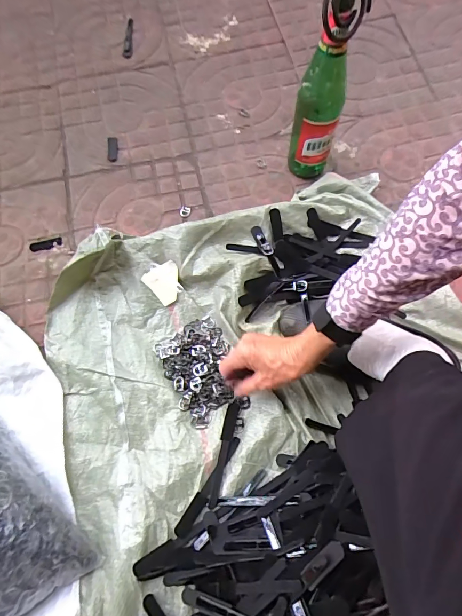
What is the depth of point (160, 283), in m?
0.579
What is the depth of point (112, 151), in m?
0.708
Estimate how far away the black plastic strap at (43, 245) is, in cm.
64.5
